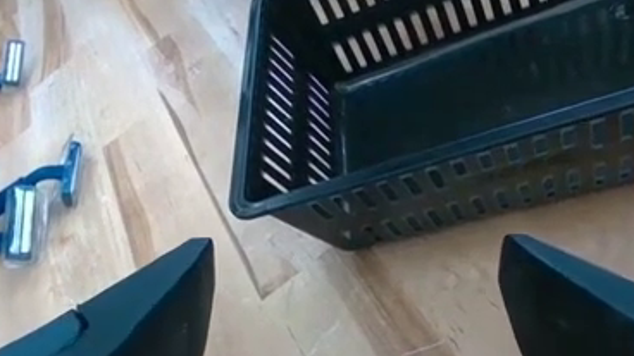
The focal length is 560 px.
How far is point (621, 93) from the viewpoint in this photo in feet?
0.42

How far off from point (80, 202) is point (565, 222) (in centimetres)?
23.7

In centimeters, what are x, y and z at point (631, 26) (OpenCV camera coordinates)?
(11.3, -5.5, 20.1)

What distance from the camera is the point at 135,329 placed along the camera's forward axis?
70mm

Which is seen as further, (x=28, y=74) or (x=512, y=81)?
(x=28, y=74)

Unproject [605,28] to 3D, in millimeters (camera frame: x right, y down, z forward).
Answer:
(107, -55, 206)

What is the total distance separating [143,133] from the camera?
1.008 feet

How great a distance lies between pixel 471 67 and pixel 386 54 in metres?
0.04

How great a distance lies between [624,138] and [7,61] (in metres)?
0.43

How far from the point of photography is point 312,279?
0.667ft

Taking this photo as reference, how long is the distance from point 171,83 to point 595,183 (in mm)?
237

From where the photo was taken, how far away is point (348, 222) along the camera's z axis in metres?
0.17

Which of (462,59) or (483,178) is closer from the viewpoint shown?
(483,178)

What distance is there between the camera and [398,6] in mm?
224

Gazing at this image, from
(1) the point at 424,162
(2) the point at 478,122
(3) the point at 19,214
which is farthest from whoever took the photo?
(3) the point at 19,214

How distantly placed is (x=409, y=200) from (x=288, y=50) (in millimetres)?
89

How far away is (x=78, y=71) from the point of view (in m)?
0.39

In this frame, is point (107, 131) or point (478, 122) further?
point (107, 131)

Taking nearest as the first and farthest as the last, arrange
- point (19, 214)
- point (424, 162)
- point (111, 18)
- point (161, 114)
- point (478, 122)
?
point (424, 162), point (478, 122), point (19, 214), point (161, 114), point (111, 18)

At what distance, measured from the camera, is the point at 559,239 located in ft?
0.56

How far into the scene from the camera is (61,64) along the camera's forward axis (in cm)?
41.2

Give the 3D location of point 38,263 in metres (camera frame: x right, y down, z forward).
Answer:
(-0.140, 0.043, 0.281)

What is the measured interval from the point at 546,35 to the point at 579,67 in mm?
23
